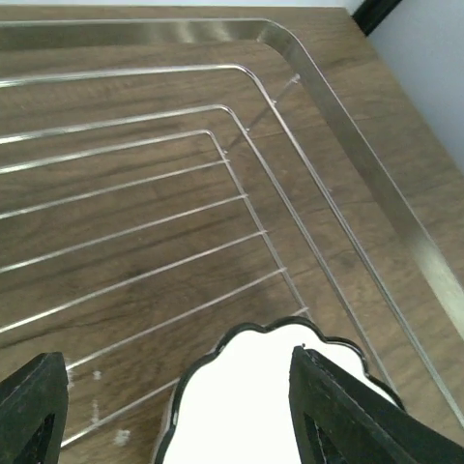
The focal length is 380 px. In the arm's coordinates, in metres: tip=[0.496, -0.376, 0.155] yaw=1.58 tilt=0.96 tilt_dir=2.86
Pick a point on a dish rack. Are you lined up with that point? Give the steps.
Dish rack: pixel (201, 181)
Where the gripper would land, going straight down: (84, 403)
Gap right in the picture ≈ 0.076 m
Gap up in the picture ≈ 0.163 m
Picture right, in the arm's axes = (cos(yaw), sin(yaw)) = (cos(1.58), sin(1.58)) = (-0.009, 1.000)
Picture up, in the arm's axes = (-sin(yaw), cos(yaw)) = (-1.000, -0.009)
Move = gap right · picture right + gap up · picture up = 0.076 · (-0.009, 1.000) + 0.163 · (-1.000, -0.009) = (-0.164, 0.075) m
Target = tip + move = (0.496, -0.376) + (-0.164, 0.075) = (0.332, -0.301) m
Distance to move = √((-0.164)² + 0.075²) = 0.180 m
Lined up (within 0.02 m)? 0.180 ≥ 0.02, so no
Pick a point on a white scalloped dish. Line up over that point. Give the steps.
White scalloped dish: pixel (228, 413)
Where the gripper would land, going straight down: (84, 403)
Gap right in the picture ≈ 0.052 m
Gap up in the picture ≈ -0.007 m
Picture right, in the arm's axes = (cos(yaw), sin(yaw)) = (cos(1.58), sin(1.58)) = (-0.009, 1.000)
Picture up, in the arm's axes = (-sin(yaw), cos(yaw)) = (-1.000, -0.009)
Move = gap right · picture right + gap up · picture up = 0.052 · (-0.009, 1.000) + (-0.007) · (-1.000, -0.009) = (0.007, 0.052) m
Target = tip + move = (0.496, -0.376) + (0.007, 0.052) = (0.503, -0.324) m
Distance to move = √(0.007² + 0.052²) = 0.052 m
Lined up to begin with (within 0.02 m)? 0.052 ≥ 0.02, so no
